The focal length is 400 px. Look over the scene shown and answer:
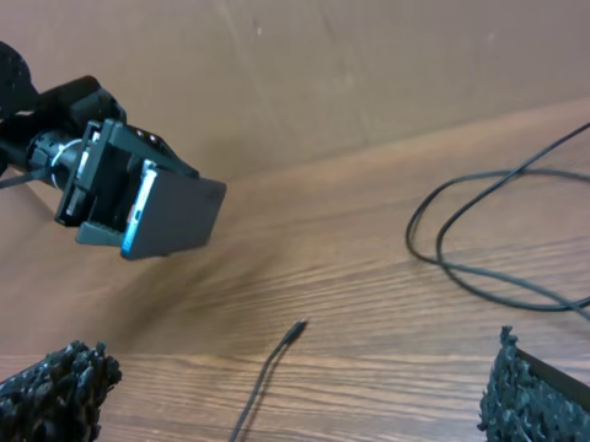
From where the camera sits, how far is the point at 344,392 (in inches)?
13.51

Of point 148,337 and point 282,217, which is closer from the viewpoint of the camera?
point 148,337

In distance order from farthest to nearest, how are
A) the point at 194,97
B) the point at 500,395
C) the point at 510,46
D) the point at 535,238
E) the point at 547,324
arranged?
the point at 194,97, the point at 510,46, the point at 535,238, the point at 547,324, the point at 500,395

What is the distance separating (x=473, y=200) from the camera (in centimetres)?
45.0

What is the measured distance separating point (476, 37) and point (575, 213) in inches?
10.42

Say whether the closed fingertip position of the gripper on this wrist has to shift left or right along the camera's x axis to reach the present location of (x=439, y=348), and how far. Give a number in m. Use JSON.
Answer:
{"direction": "right", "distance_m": 0.122}

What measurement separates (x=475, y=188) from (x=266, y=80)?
35.2 cm

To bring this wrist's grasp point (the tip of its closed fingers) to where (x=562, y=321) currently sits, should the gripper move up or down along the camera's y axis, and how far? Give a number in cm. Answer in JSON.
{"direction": "down", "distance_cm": 4.5}

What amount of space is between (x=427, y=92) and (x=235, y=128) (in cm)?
32.1

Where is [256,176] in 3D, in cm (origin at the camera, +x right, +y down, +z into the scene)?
(-7.1, -8.2, 73.5)

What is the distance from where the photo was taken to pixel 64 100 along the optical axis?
414 mm

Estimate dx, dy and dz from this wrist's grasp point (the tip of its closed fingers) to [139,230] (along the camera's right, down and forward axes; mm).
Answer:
(-122, -27, 217)

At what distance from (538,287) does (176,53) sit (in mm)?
593

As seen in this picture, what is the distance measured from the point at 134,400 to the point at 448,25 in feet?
1.931

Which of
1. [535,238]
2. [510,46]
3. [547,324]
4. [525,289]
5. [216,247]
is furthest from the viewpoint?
[216,247]

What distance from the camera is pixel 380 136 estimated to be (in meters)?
0.633

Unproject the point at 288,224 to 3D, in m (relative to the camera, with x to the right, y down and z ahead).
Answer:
(-0.009, 0.004, 0.573)

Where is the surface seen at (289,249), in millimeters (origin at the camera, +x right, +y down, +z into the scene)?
(-7, 38, 526)

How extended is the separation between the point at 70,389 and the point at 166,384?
1.297ft

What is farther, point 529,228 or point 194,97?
point 194,97

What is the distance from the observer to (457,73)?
1.776 feet

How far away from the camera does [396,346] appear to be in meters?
0.355

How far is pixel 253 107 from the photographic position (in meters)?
0.659

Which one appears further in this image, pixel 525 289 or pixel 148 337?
pixel 148 337

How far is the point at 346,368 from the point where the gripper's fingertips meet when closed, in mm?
285

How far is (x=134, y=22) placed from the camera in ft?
2.032

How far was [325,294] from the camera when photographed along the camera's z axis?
1.442 ft
